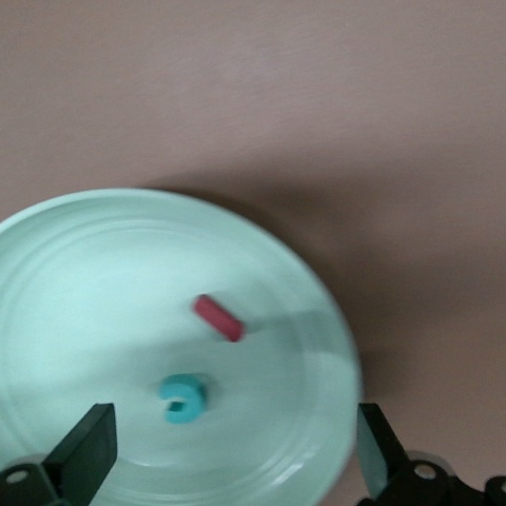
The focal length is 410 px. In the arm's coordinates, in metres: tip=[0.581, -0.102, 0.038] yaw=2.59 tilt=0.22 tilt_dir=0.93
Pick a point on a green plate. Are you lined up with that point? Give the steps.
Green plate: pixel (62, 315)
Spot straight below the gripper: (243, 362)
Error right in the picture ≈ -0.086 m
Error up in the picture ≈ 0.026 m
Picture right, in the arm's axes = (cos(yaw), sin(yaw)) = (cos(2.59), sin(2.59)) = (-0.852, 0.524)
Picture up, in the arm's axes = (-sin(yaw), cos(yaw)) = (-0.524, -0.852)
Move = error right · picture right + error up · picture up = -0.086 · (-0.852, 0.524) + 0.026 · (-0.524, -0.852) = (0.060, -0.067) m
Goal = tip + move = (0.581, -0.102) + (0.060, -0.067) = (0.641, -0.169) m
Length of the move = √(0.060² + (-0.067)²) = 0.090 m
Lined up (within 0.02 m)? 0.090 ≥ 0.02, so no
